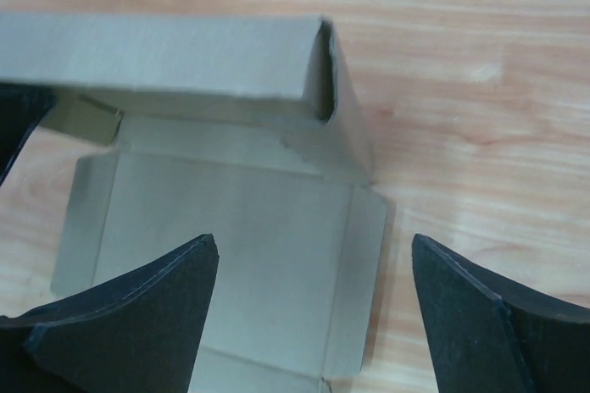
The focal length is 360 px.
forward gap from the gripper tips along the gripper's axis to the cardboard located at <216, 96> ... 3 cm
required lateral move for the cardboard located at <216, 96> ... left
